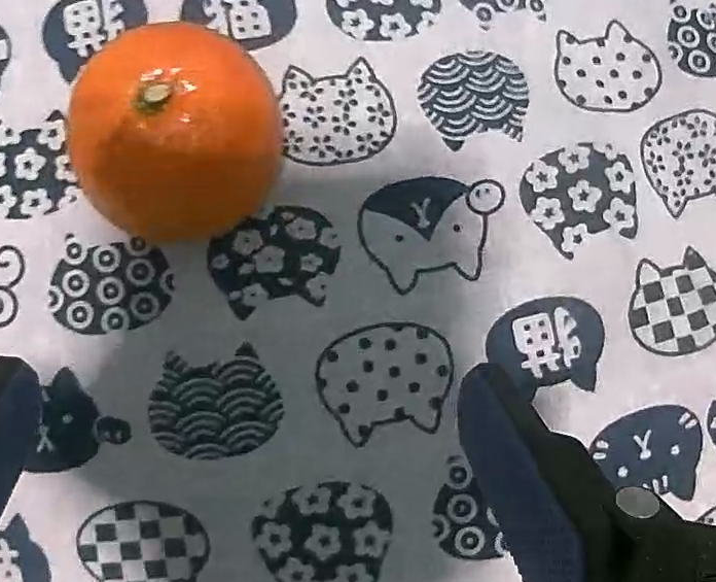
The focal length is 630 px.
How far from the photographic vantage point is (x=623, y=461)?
0.617 ft

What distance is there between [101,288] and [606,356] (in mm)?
164

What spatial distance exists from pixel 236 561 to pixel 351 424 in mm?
55

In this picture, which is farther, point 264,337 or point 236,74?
point 264,337

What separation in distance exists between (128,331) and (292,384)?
0.178 ft

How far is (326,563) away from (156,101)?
141 millimetres

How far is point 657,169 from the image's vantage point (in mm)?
203

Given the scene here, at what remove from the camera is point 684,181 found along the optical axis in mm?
201

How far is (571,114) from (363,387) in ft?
0.383

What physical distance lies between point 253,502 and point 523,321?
10.0 centimetres

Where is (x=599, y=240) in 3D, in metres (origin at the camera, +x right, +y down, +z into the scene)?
(0.081, -0.015, 0.201)

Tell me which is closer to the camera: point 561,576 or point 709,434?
point 561,576

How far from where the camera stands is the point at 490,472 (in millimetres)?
107

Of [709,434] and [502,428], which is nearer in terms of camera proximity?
[502,428]

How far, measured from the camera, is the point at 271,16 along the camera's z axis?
0.658 ft

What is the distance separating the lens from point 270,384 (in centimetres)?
19.3

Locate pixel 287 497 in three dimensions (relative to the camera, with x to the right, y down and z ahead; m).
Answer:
(-0.019, 0.063, 0.185)

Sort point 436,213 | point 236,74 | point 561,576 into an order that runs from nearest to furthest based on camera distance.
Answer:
point 561,576 < point 236,74 < point 436,213

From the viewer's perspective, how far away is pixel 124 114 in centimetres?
14.8

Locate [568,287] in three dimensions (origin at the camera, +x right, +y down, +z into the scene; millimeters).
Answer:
(69, 0, 199)

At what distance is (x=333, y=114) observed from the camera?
0.676 ft

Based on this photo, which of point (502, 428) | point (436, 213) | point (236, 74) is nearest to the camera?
point (502, 428)

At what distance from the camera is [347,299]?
7.85 inches
